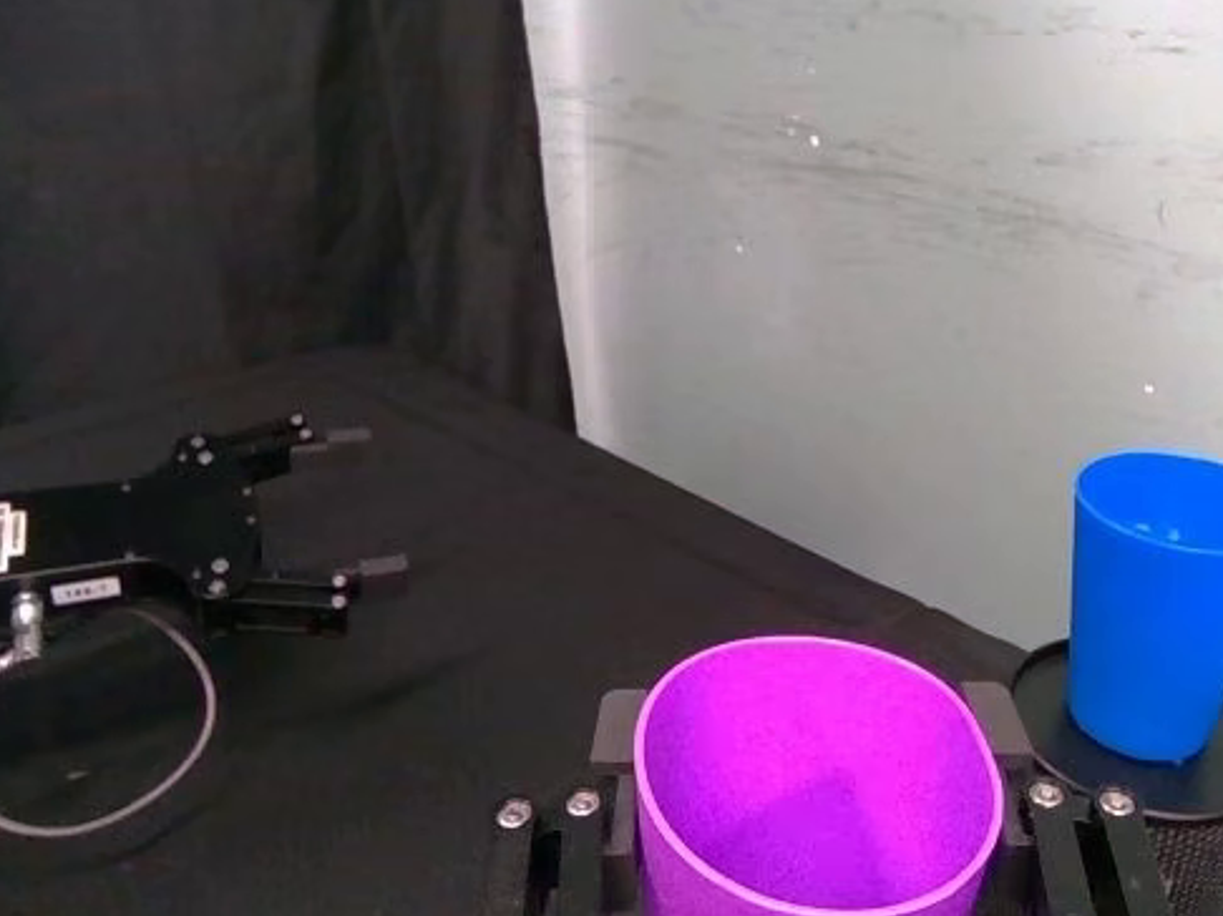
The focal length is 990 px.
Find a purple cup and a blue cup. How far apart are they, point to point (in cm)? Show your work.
Purple cup: pixel (821, 788), depth ≈ 16.6 cm
Blue cup: pixel (1206, 559), depth ≈ 26.6 cm
Difference in the image plane ≈ 11.5 cm
Depth difference = 26.6 - 16.6 = 10.0 cm
Total distance = sqrt(difference in the image plane^2 + depth difference^2) = sqrt(11.5^2 + 10.0^2) = 15.2 cm
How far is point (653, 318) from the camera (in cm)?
109.2
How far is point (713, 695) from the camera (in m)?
0.160
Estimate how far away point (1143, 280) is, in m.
0.712
